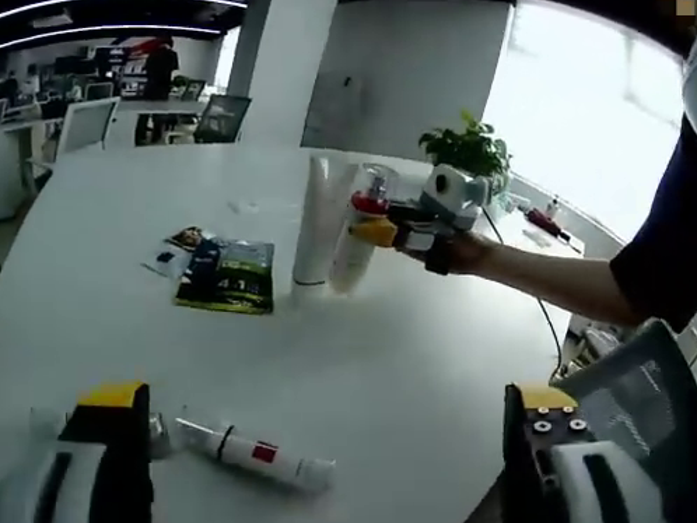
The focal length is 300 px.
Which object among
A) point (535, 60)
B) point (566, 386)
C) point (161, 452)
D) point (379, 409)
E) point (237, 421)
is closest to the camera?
point (161, 452)

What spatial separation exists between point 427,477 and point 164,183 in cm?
70.5

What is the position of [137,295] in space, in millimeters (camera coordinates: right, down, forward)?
(-245, 42, 280)

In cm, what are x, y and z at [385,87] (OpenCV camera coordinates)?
(42.6, -187.2, 277.3)

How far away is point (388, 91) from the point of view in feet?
9.074

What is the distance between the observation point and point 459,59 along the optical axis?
7.083ft

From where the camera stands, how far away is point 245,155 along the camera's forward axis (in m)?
0.885

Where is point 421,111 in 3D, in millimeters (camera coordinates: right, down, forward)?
(743, -1471, 2578)

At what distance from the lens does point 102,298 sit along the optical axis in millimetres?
253

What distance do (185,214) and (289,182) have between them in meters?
0.330

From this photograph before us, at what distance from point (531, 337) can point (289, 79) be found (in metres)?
2.979

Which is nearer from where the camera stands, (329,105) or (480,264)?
(480,264)

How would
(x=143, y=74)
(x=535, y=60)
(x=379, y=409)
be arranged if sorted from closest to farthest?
(x=379, y=409)
(x=535, y=60)
(x=143, y=74)

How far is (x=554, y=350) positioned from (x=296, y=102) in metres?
3.047

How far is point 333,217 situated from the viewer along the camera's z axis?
30.6 cm

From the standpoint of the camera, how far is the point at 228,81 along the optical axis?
2593 mm

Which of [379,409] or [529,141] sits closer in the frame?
[379,409]

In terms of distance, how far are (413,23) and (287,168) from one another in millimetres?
2839

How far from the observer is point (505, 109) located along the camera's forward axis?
81.44 inches

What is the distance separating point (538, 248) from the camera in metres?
0.919

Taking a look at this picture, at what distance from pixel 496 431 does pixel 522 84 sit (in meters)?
2.718

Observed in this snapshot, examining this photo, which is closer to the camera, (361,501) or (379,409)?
(361,501)

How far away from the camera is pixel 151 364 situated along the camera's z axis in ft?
0.715
